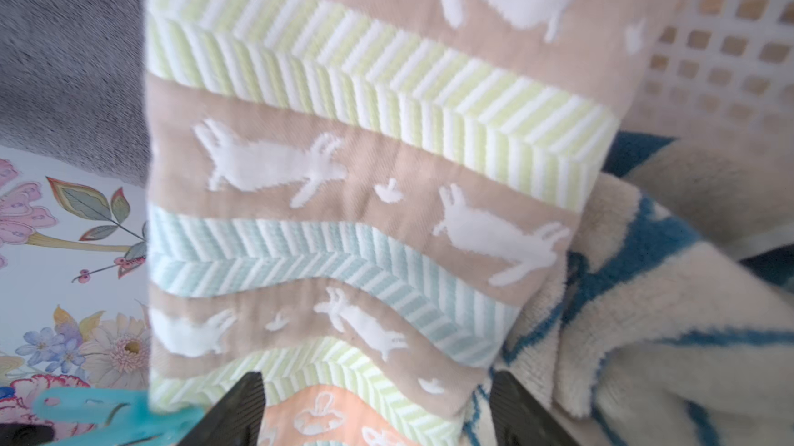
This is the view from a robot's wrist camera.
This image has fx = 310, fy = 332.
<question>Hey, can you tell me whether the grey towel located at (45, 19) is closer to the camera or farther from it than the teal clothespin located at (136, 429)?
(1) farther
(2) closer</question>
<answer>1</answer>
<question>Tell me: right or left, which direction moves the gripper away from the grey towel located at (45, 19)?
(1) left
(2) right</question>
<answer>2</answer>
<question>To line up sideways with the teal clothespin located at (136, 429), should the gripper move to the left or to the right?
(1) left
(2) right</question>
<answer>1</answer>
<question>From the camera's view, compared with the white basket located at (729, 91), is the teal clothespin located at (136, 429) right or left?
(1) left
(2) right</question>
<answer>1</answer>
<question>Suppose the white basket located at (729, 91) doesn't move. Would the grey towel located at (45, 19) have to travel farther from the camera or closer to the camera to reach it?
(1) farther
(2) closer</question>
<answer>2</answer>
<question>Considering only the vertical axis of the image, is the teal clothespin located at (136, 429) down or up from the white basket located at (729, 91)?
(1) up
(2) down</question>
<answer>2</answer>
